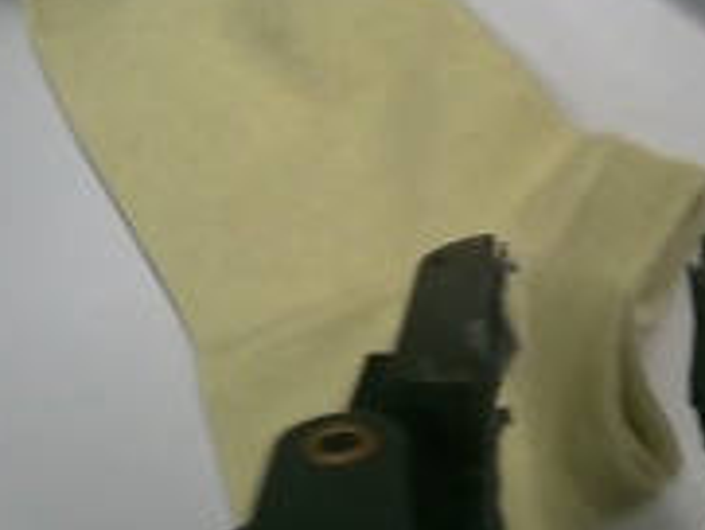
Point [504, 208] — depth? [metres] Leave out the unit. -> 0.16
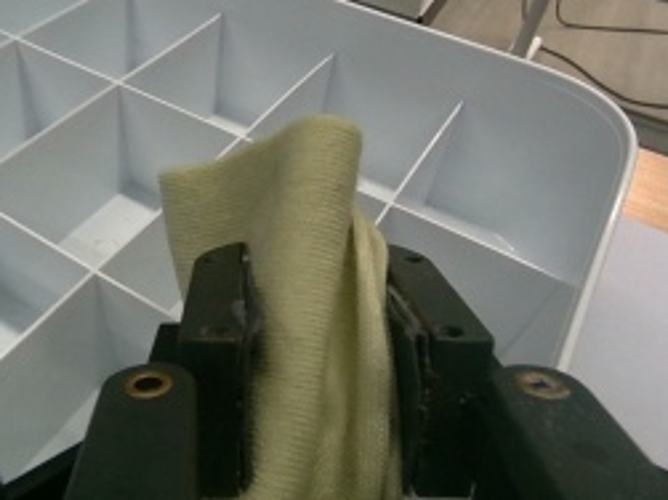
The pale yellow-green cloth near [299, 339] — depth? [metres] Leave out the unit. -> 0.08
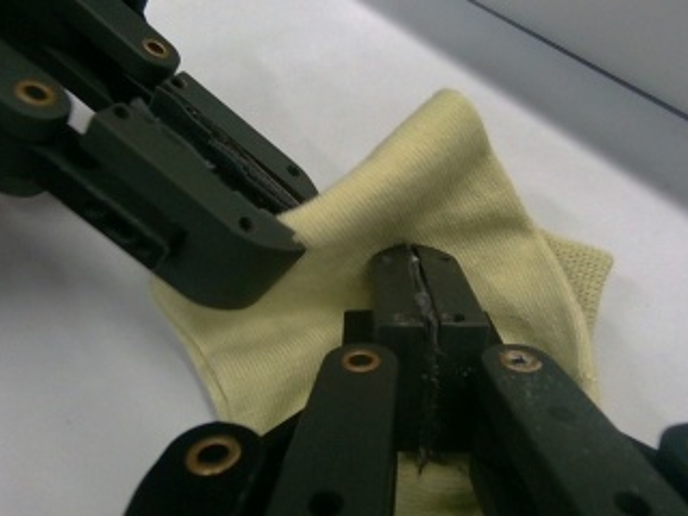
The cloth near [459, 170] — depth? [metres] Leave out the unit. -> 0.08
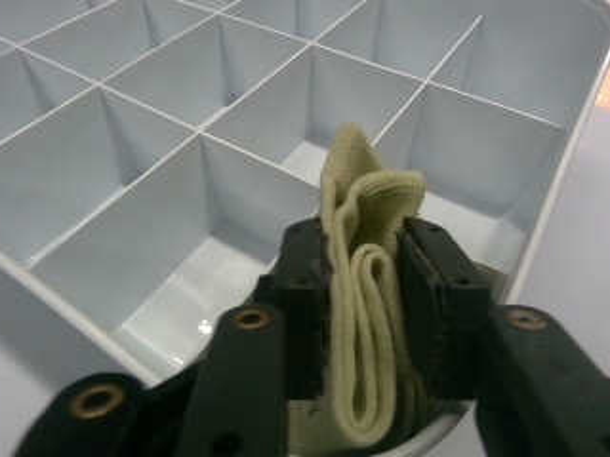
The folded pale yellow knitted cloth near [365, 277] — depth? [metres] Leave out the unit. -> 0.08
